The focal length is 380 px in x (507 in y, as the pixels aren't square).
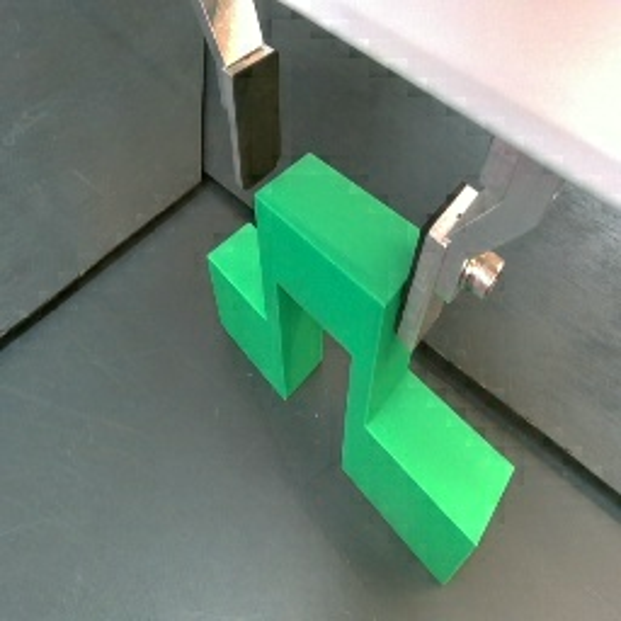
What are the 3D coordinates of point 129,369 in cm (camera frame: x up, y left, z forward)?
(-2.6, 10.5, 22.8)

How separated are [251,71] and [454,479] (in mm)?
149

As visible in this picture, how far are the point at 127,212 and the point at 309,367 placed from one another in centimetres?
16.5

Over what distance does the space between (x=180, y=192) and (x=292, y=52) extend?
11.7cm

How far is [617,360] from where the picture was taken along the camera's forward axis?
178mm

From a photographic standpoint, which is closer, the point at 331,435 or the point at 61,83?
the point at 331,435

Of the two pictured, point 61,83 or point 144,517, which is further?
point 61,83

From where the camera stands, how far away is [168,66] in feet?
0.96

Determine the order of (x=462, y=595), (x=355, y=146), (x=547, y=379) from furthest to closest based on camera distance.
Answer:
(x=355, y=146) → (x=547, y=379) → (x=462, y=595)

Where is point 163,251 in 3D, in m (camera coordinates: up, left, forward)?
(0.034, 0.103, 0.280)

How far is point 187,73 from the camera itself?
30.3 centimetres

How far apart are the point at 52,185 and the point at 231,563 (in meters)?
0.21

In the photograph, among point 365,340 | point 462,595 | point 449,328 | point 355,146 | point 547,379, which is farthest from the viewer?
point 355,146

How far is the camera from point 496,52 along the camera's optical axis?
6.2 cm

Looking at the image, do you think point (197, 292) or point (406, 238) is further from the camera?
point (197, 292)

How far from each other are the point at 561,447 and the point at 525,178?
150 millimetres

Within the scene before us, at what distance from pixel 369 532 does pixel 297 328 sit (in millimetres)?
81

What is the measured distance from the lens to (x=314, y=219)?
0.491ft

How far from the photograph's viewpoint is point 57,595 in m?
0.17

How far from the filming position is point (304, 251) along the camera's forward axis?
0.15 m

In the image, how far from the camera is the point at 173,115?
0.30m

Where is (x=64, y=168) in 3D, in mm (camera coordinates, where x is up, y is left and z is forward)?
(73, 161, 253)

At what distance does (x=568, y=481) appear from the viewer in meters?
0.19
